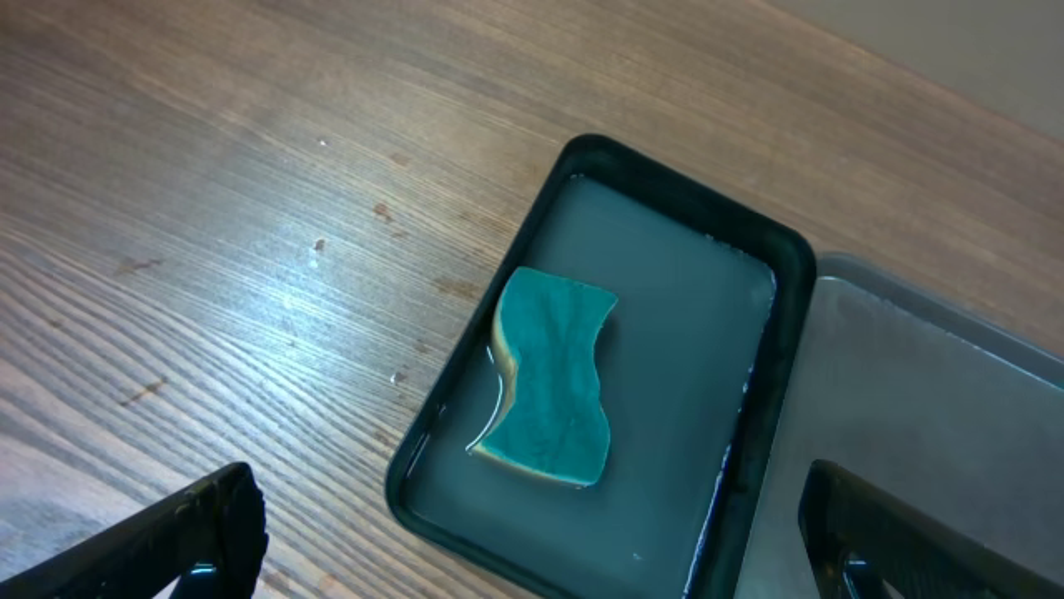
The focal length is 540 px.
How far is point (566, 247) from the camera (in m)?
0.370
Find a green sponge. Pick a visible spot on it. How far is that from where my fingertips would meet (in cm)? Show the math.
Where the fingertips would meet: at (527, 492), depth: about 9.5 cm
Green sponge: at (544, 435), depth: about 29.4 cm
Ahead = object depth - fingertip depth = 29.4 - 9.5 = 19.9 cm
Right of the fingertips: about 0.7 cm
Down from the fingertips: about 3.9 cm
Distance = sqrt(ahead^2 + right^2 + down^2) = sqrt(19.9^2 + 0.7^2 + 3.9^2) = 20.3 cm
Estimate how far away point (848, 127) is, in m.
0.467
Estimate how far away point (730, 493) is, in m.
0.318
